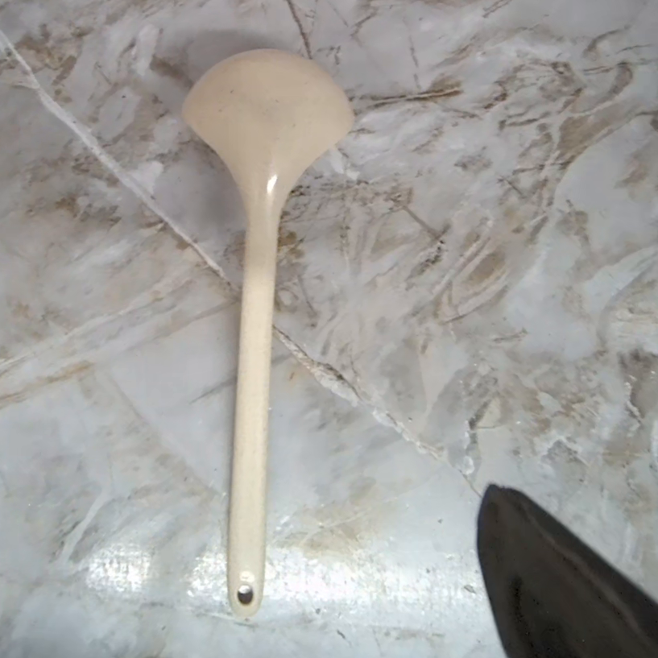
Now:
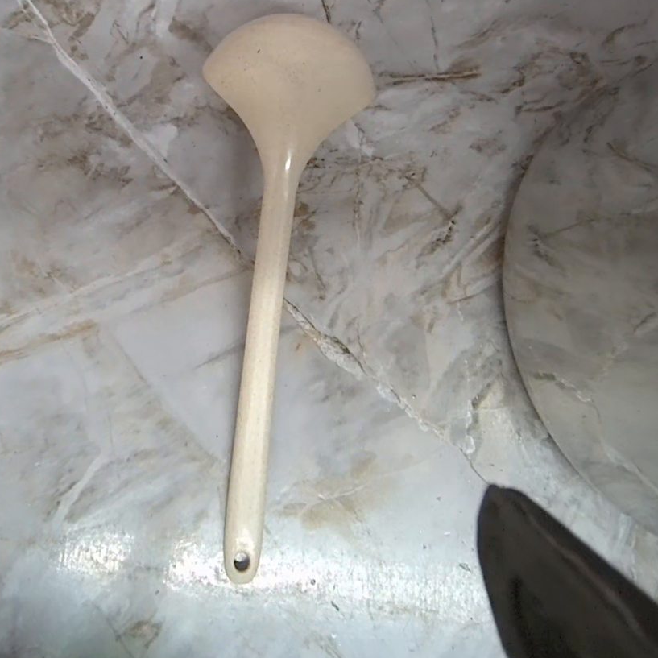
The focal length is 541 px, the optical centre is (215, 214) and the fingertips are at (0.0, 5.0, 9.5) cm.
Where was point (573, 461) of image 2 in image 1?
[574, 476]
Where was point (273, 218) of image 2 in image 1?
[257, 252]
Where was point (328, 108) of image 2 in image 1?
[304, 142]
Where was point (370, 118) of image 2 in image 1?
[353, 143]
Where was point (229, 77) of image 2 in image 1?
[205, 118]
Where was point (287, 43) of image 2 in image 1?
[260, 81]
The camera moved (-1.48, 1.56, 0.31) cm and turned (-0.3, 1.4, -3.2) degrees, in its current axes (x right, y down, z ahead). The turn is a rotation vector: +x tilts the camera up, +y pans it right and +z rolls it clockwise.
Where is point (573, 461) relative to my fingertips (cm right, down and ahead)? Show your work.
Same point in image 1: (574, 476)
Lens distortion: small
Corrected for the turn = (574, 476) rotated by (0.3, -1.4, 3.2) degrees = (540, 487)
Shift in x = 540 - 573 = -33 px
Pixels from centre = 540 - 215 = 325 px
Depth = (focal length × move right - pixels from centre × move ahead) / shift = (541 × (-1.48) - 325 × 0.31) / (-33) = (-800.68 - 100.75) / (-33) = -901.43 / (-33) = 27.3 cm
Right of the camera ≈ 18.0 cm
Down from the camera ≈ 11.6 cm
From the fingertips = (right, down, depth) - fingertips = (18.0, 11.6, 27.3) - (0.0, 5.0, 9.5) = (18.0, 6.6, 17.8) cm
Between the fingers? no
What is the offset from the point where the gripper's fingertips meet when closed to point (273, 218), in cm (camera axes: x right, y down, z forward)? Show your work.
Same point in image 1: (257, 252)
Lens distortion: small
Corrected for the turn = (257, 252) rotated by (0.3, -1.4, 3.2) degrees = (242, 251)
Shift in y = 251 - 218 = 33 px
Pixels from centre = 251 - 214 = 37 px
Depth = (focal length × move down - pixels from centre × move ahead) / shift = (541 × 1.56 - 37 × 0.31) / 33 = (843.96 - 11.47) / 33 = 832.49 / 33 = 25.2 cm
Right of the camera = (x - centre x) × depth / focal length = (273 - 215) × 25.2 / 541 = 2.7 cm
Down from the camera = (y - centre y) × depth / focal length = (218 - 214) × 25.2 / 541 = 0.2 cm
From the fingertips = (right, down, depth) - fingertips = (2.7, 0.2, 25.2) - (0.0, 5.0, 9.5) = (2.7, -4.8, 15.7) cm
Between the fingers? no
